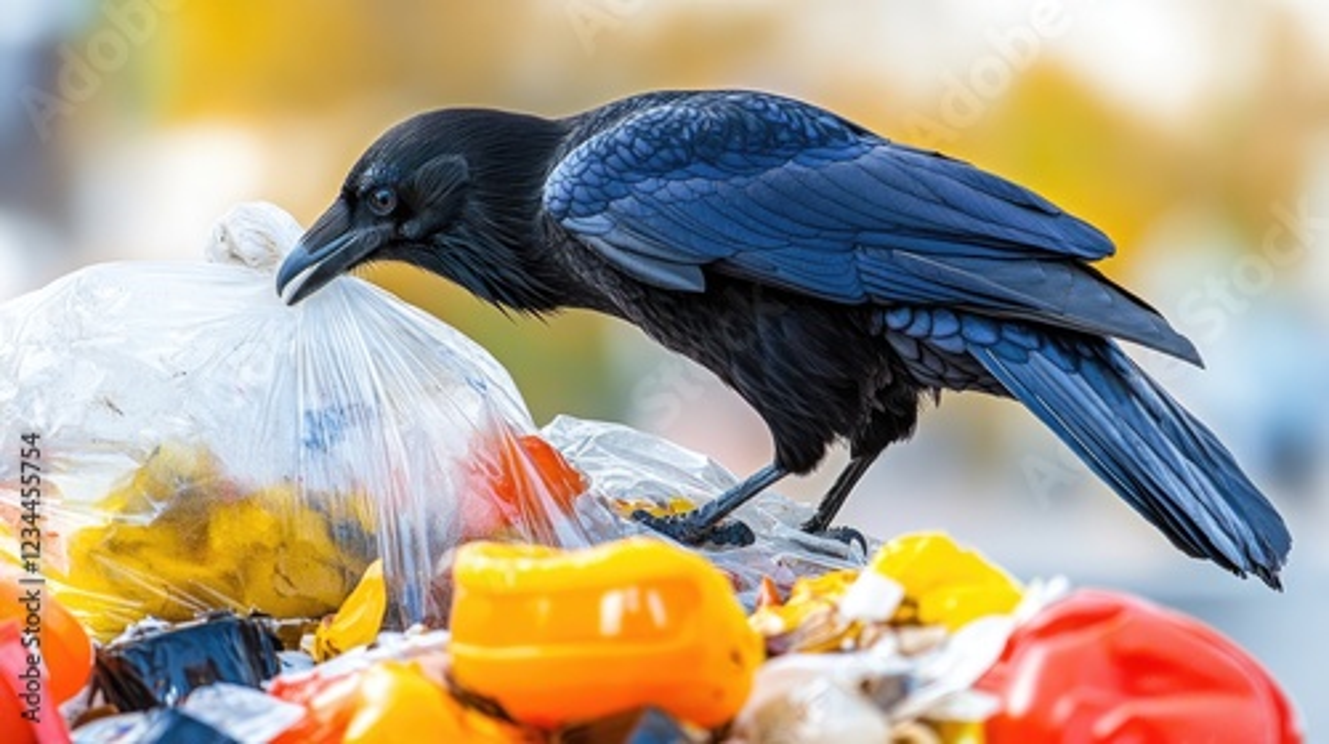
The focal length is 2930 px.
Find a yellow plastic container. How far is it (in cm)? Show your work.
Pixel: (599, 631)
Edges: (453, 615), (761, 649)
Size in pixels = √((761 - 453)² + (649 - 615)²) = 310 px
Real size ≈ 11.9 cm
Distance from the camera = focal length · real size / size in pixels = 2930 · 11.9 / 310 = 112.5 cm
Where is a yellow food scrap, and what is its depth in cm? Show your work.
Pixel: (944, 580)
Edges: (875, 556), (1016, 604)
Size in pixels = √((1016 - 875)² + (604 - 556)²) = 149 px
Real size ≈ 6.1 cm
Distance from the camera = focal length · real size / size in pixels = 2930 · 6.1 / 149 = 120.0 cm
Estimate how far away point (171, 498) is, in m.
1.463
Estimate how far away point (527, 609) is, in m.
1.122
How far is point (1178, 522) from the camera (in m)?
1.626
